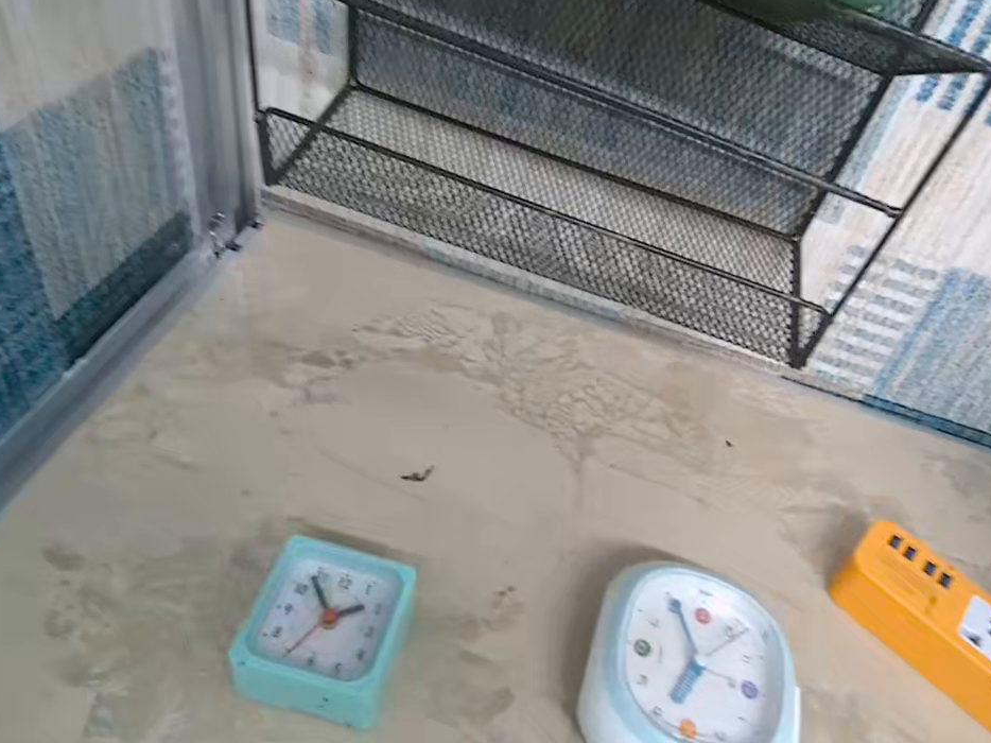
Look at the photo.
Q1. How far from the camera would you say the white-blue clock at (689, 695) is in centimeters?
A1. It's 30.6 cm away.

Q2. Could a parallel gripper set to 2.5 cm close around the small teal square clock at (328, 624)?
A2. no

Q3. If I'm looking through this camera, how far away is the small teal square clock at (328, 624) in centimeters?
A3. 29.0 cm from the camera.

